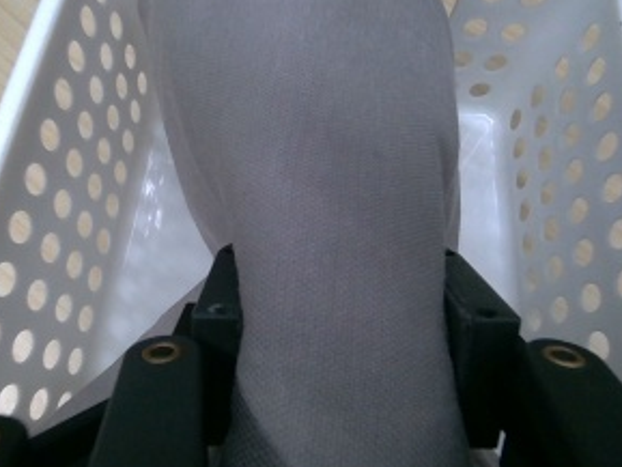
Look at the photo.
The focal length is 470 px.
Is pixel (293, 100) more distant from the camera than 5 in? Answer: No.
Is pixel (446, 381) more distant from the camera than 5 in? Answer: No.
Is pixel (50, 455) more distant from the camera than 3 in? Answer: No.
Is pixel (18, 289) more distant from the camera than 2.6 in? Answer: Yes.
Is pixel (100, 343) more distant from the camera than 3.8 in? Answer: Yes.
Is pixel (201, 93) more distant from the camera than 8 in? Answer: No.
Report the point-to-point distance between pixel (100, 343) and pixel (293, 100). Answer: 4.9 in.
